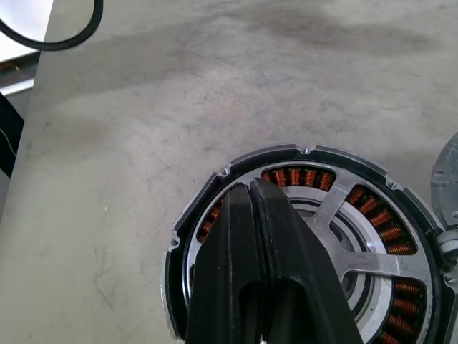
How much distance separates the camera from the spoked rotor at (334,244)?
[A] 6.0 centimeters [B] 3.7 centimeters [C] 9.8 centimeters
C
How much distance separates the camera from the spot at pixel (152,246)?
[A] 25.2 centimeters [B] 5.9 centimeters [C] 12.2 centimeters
C
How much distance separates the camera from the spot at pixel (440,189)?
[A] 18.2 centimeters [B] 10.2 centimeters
B
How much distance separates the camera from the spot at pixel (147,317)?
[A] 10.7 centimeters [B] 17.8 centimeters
A
